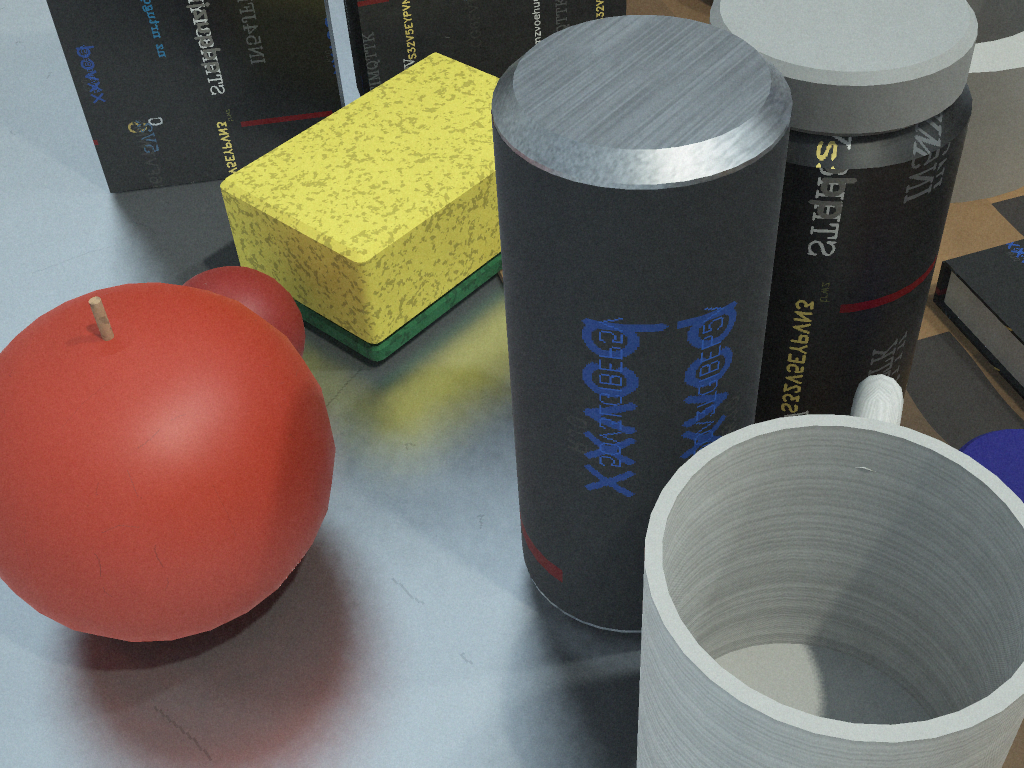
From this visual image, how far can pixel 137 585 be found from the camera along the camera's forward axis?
0.26 metres

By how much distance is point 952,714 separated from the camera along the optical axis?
0.629 ft

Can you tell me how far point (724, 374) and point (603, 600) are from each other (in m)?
0.07

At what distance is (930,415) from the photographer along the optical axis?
0.34 m

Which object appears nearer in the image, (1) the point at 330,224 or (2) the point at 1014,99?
(1) the point at 330,224

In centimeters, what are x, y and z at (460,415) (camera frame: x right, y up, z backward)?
(-1.5, -0.9, -35.4)

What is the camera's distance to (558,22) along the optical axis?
43.8 centimetres

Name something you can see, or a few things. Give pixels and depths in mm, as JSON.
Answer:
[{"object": "can", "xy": [630, 280], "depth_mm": 217}, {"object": "mug", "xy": [832, 600], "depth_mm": 273}]

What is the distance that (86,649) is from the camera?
303mm

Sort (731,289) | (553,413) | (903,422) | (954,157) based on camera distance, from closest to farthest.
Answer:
(731,289)
(553,413)
(954,157)
(903,422)

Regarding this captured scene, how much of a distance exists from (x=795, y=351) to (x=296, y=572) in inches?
5.32

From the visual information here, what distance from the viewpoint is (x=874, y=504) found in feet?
0.81

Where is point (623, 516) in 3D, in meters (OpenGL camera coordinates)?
(0.023, -0.028, -0.261)

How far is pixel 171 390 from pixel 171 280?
0.15 m

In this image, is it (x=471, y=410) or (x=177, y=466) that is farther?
(x=471, y=410)

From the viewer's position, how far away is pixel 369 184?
1.191 ft

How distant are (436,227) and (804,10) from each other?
130 mm

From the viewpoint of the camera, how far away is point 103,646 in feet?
0.99
